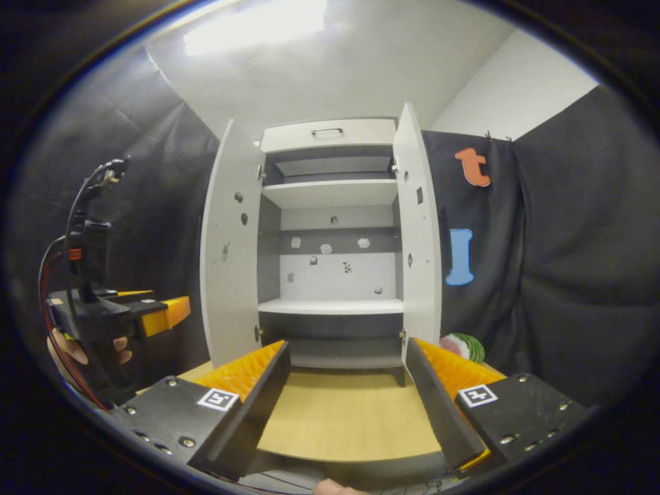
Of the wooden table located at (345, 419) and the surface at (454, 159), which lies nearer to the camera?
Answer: wooden table located at (345, 419)
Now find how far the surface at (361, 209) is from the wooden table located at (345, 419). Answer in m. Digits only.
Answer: 0.749
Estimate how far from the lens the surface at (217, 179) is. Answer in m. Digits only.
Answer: 0.358
